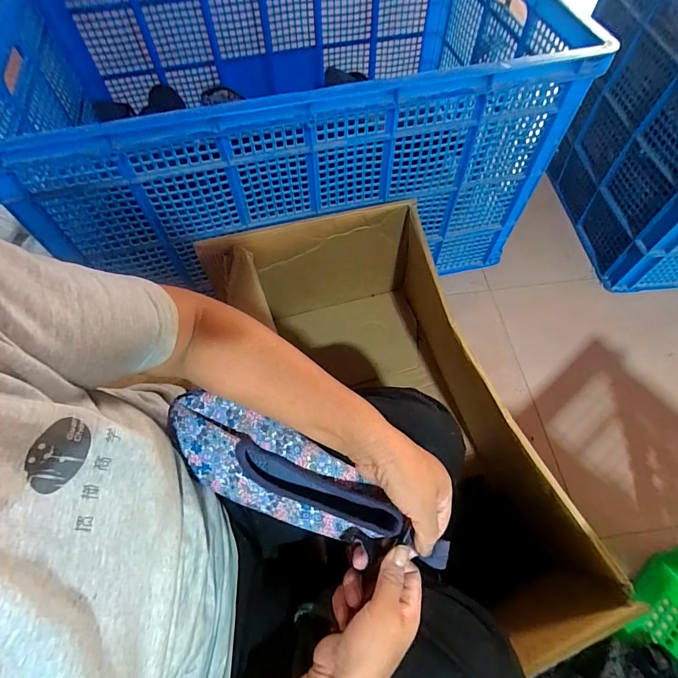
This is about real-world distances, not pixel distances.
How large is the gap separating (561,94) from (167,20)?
918 millimetres

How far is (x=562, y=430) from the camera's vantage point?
0.871 metres

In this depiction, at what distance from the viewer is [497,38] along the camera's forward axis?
2.997 ft

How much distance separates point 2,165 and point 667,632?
51.21 inches

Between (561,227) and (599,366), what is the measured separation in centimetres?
44.0

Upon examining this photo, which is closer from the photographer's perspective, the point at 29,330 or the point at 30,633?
the point at 30,633

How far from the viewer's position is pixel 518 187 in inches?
33.58

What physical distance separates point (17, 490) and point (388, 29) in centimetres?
130.0

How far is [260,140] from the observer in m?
0.631

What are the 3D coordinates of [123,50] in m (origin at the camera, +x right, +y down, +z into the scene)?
(-0.540, -0.725, 0.991)

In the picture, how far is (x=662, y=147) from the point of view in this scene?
2.822ft

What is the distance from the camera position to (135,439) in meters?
0.289

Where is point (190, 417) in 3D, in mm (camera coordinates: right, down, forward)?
(-148, 78, 393)

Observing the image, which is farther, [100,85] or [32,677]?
[100,85]

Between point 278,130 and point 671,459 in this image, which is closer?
point 278,130

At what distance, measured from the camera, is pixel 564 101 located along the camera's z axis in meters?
0.696

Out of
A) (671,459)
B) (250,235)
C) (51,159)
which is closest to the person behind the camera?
(51,159)

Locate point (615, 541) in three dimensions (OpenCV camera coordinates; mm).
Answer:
(547, 400, 780)

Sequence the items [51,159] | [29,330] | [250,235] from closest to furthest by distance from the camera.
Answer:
[29,330]
[51,159]
[250,235]

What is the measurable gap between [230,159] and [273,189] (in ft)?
0.319

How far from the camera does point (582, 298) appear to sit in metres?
1.039

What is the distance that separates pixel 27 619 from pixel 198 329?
232 millimetres

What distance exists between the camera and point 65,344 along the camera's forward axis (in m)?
0.257
